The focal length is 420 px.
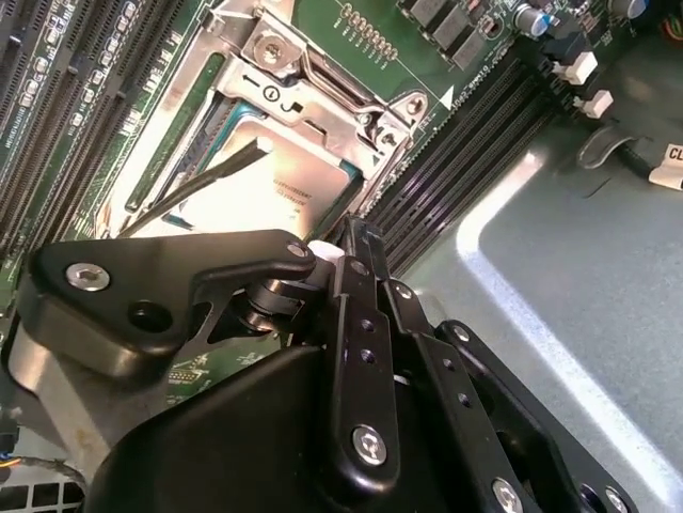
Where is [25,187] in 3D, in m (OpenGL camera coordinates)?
(-0.081, 0.018, -0.107)

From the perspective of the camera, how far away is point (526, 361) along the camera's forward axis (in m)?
0.153

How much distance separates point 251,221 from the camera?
0.134m

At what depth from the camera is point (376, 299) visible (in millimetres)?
110

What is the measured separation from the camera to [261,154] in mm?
120

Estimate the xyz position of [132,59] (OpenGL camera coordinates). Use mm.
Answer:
(-49, 46, -98)

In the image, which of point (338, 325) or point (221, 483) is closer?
point (221, 483)

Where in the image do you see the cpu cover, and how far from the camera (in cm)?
(310, 80), 11.3 cm

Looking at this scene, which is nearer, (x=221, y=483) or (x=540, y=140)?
(x=221, y=483)

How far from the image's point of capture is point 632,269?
0.462 feet

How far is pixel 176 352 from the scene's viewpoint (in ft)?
0.219

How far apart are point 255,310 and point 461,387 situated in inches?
1.99

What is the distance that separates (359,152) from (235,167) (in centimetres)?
3.9

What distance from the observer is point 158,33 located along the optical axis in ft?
0.318

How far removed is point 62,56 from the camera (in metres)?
0.093

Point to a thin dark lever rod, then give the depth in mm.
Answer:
(193,191), 121 mm

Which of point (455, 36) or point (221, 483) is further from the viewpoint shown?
point (455, 36)

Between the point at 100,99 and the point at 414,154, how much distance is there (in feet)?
0.320

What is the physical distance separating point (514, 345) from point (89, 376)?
5.55 inches
